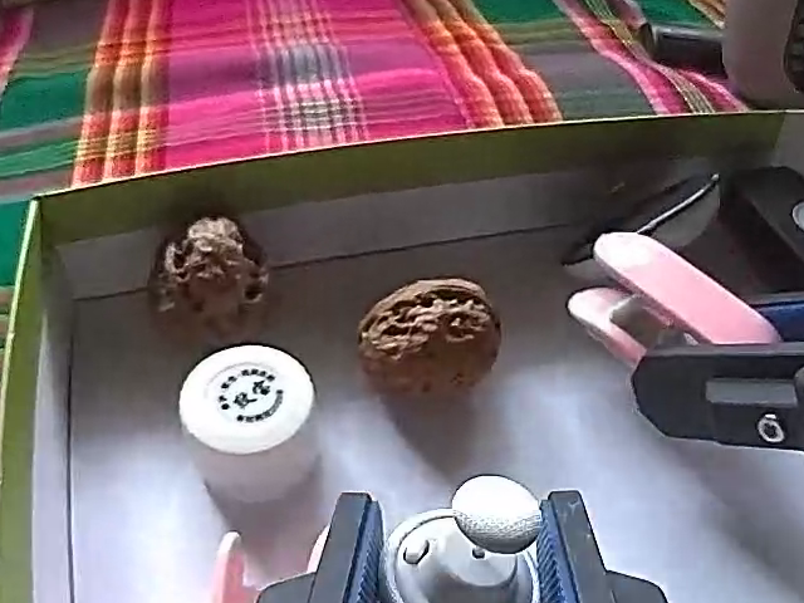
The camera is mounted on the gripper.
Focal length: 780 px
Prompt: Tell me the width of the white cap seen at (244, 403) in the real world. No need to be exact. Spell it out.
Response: Twenty-five millimetres.

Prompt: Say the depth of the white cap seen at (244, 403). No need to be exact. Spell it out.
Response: One hundred forty-three millimetres.

